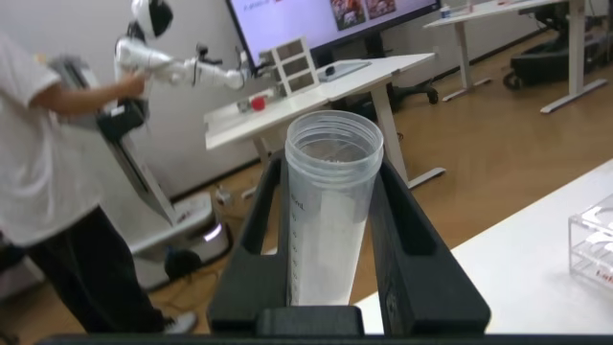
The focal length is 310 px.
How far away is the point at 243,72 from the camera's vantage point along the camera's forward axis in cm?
167.4

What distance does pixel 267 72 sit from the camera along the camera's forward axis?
5.949ft

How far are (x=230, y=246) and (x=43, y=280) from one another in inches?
67.08

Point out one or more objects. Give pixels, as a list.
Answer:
- clear test tube (329, 216)

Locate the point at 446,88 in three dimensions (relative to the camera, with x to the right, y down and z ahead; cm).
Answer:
(152.3, -87.0, 322.4)

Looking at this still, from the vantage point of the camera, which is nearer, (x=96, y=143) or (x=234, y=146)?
(x=96, y=143)

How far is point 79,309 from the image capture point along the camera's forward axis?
1.31 metres

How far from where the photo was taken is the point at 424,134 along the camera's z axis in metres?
2.43

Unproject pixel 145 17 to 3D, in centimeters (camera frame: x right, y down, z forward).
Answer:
(-79.5, -78.4, 156.2)

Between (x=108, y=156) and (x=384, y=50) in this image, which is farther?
(x=384, y=50)

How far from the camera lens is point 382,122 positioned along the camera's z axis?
5.367ft

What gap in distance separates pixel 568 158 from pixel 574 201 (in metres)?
1.57

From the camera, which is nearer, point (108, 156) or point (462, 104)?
point (108, 156)

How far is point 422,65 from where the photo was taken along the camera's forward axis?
11.494 feet

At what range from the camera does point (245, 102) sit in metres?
1.88

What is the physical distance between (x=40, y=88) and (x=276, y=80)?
1.12 meters

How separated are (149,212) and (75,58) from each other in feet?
2.85

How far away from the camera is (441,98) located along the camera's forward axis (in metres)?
3.02
